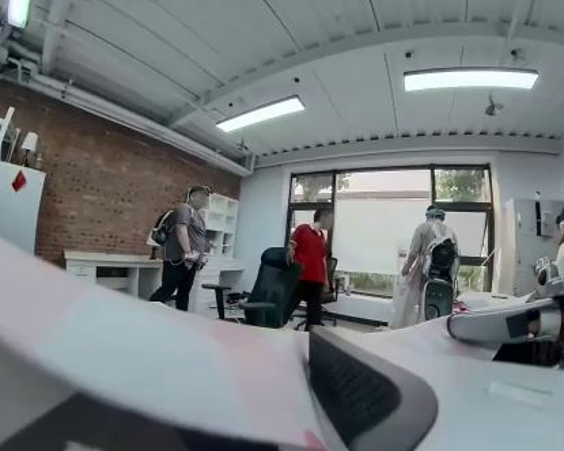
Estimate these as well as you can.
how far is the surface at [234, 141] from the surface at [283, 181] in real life 1.15 m
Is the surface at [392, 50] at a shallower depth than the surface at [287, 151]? yes
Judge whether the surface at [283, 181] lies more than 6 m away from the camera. no
